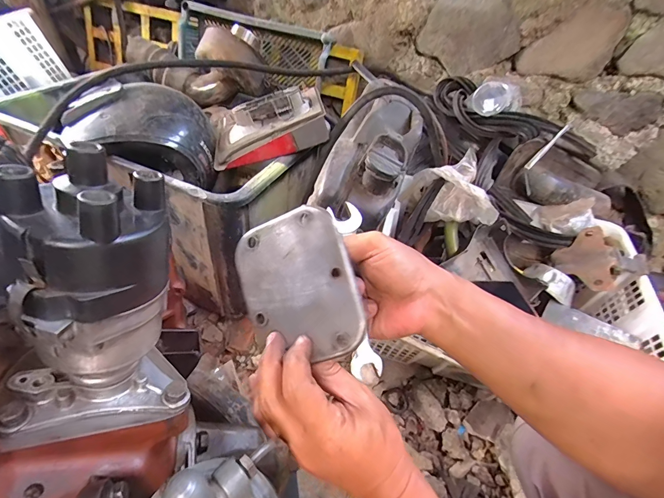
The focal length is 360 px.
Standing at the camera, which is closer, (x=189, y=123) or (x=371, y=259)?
(x=371, y=259)

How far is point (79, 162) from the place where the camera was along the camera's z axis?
6.69 inches

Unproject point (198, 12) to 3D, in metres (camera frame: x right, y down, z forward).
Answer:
(-0.327, -0.578, 0.897)

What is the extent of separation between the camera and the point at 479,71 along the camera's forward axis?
807 mm

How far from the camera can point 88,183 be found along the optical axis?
17.1 cm

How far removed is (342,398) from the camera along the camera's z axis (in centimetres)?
25.6

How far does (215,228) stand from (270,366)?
0.433 m

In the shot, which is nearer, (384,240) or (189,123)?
(384,240)

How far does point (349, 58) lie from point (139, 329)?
2.701ft

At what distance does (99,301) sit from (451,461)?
66.3 centimetres

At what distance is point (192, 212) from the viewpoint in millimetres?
636

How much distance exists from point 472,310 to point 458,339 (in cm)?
2.5

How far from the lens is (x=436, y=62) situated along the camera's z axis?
32.63 inches

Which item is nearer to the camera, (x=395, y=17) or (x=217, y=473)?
(x=217, y=473)

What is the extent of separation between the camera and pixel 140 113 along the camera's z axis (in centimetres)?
63.6

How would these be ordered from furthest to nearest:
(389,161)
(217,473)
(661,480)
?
(389,161) > (661,480) > (217,473)

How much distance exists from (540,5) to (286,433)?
0.876 metres

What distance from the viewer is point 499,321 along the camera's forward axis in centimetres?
27.2

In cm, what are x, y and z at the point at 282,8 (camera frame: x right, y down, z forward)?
(-12.3, -59.9, 91.2)

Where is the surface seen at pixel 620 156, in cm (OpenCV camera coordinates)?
(62.5, -20.0, 77.4)

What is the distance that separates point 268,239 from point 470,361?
18.6 cm

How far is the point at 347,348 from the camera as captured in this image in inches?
9.72

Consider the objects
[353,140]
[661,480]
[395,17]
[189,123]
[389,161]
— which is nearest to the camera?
[661,480]
